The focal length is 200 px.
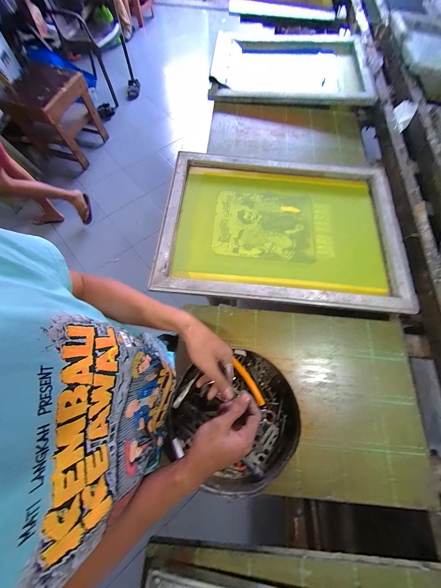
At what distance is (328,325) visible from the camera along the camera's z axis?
536 millimetres

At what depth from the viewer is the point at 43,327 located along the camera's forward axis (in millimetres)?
186

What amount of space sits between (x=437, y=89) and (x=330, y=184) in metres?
0.836

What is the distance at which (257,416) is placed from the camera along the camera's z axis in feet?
1.047

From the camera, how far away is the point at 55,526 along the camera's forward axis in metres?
0.165

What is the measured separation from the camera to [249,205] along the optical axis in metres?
0.663

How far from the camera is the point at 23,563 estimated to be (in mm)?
142

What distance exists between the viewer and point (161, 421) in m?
0.381

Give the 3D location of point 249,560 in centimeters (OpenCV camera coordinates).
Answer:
(5.5, 51.1, 38.0)

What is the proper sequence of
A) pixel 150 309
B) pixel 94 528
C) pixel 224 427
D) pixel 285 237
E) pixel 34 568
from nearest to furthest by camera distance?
1. pixel 34 568
2. pixel 94 528
3. pixel 224 427
4. pixel 150 309
5. pixel 285 237

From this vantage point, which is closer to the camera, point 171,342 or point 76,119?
point 171,342

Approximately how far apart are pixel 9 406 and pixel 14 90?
2528 millimetres

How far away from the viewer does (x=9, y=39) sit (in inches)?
60.08

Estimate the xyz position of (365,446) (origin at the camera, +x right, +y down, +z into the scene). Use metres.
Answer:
(0.326, 0.343, 0.448)

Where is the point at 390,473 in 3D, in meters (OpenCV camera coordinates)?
(0.369, 0.390, 0.431)

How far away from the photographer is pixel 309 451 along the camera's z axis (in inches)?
17.44

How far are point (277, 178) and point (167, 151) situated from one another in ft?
6.171

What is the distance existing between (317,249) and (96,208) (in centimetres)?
176.9

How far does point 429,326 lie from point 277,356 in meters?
0.426

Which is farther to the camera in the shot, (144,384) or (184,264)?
(184,264)

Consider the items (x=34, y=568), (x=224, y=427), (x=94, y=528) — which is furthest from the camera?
(x=224, y=427)

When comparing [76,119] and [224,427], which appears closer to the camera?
[224,427]

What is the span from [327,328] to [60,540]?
571 mm
